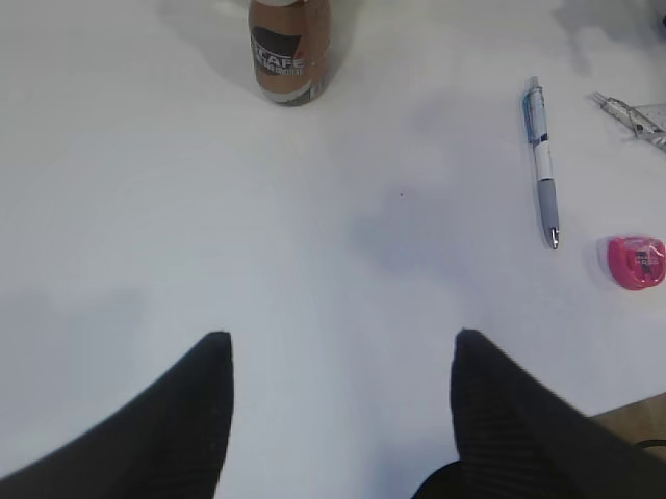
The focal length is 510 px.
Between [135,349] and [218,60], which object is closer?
[135,349]

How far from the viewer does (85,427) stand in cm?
33.8

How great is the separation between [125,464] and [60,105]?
0.40m

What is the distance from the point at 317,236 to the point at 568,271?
7.60 inches

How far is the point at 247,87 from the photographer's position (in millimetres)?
418

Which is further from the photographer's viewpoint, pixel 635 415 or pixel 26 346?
pixel 635 415

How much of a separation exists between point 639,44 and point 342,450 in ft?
1.40

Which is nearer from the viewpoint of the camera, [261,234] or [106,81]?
[261,234]

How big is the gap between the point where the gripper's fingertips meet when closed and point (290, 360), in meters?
0.25

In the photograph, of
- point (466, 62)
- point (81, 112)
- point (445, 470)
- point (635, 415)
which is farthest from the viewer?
point (466, 62)

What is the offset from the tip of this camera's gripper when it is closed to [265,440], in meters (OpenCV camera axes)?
(-0.048, 0.107, 0.223)

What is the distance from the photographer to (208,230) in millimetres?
381

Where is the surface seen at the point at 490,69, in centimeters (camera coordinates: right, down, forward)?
(13.4, -14.0, 44.0)

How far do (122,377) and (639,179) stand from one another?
42.2cm

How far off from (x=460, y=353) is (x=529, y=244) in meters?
0.31

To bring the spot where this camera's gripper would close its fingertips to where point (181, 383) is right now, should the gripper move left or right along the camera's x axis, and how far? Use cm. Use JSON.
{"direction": "left", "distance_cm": 2.9}

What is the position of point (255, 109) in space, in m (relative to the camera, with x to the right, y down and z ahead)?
(-0.063, -0.099, 0.412)

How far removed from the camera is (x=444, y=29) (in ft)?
1.47

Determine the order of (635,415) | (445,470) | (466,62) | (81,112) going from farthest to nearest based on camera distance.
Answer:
(466,62) > (81,112) > (635,415) > (445,470)

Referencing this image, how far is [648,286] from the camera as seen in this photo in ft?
1.24

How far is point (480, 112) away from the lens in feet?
1.40

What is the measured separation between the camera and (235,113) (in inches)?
16.15

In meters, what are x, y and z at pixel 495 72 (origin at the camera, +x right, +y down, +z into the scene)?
(0.138, -0.137, 0.439)

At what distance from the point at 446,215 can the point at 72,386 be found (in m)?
0.29

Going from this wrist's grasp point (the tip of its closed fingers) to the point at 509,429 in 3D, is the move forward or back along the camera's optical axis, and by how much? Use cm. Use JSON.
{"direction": "back", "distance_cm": 3.2}

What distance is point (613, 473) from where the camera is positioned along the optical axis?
6.6 cm

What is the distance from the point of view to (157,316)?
1.185 ft
